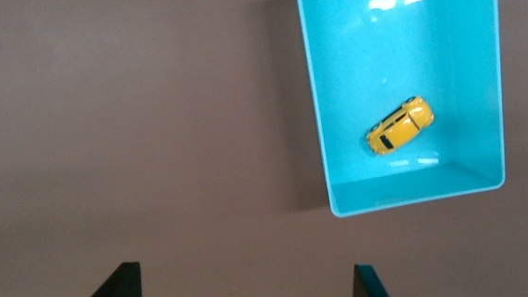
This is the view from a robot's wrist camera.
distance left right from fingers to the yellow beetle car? right by 22.4 cm
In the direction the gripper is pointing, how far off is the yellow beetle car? approx. 38.1 cm
